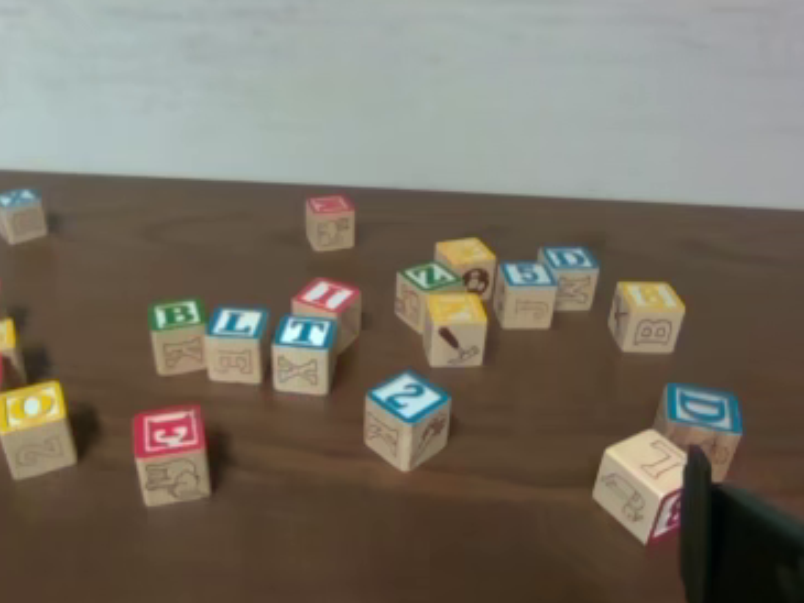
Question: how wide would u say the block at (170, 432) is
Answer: The block at (170, 432) is approximately 0.029 metres in width.

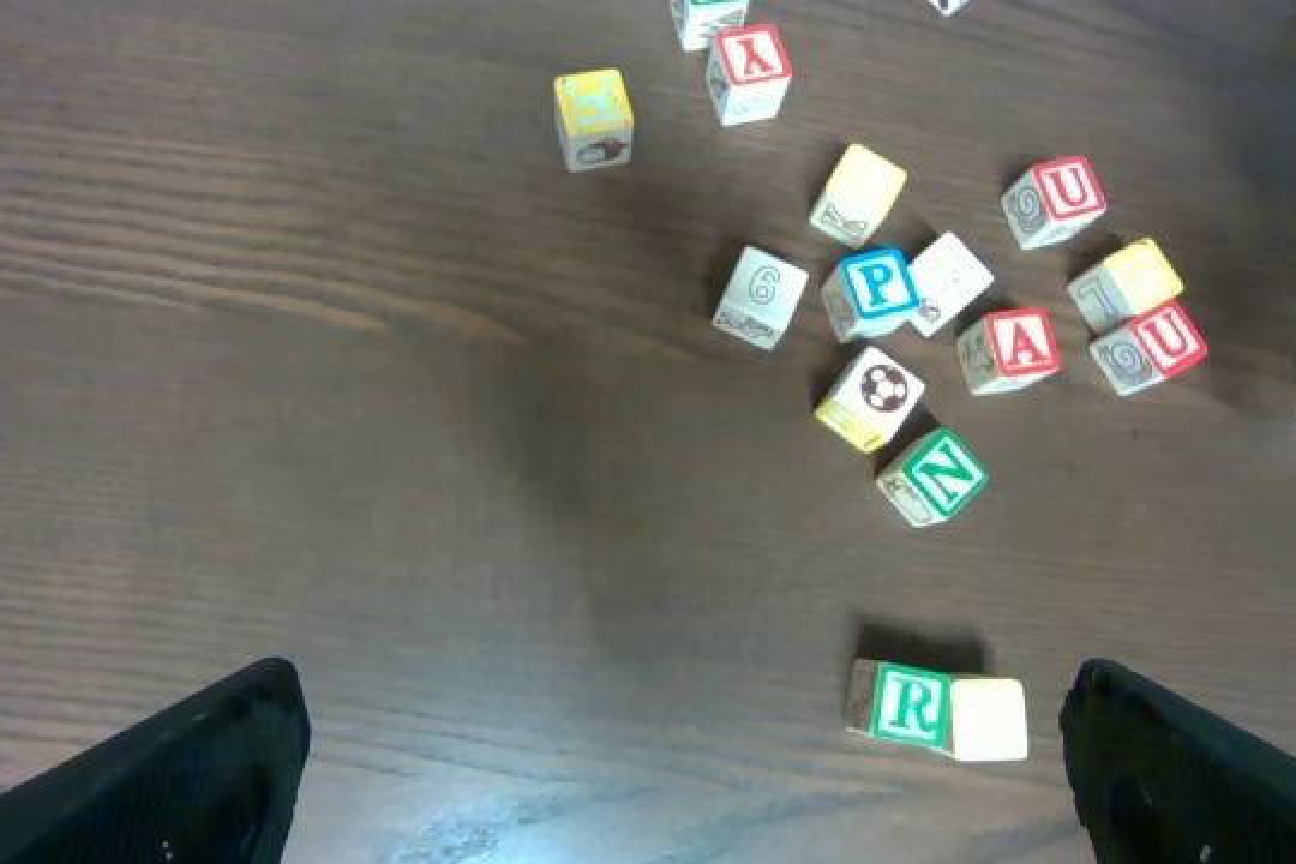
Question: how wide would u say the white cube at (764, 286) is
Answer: The white cube at (764, 286) is approximately 0.030 metres in width.

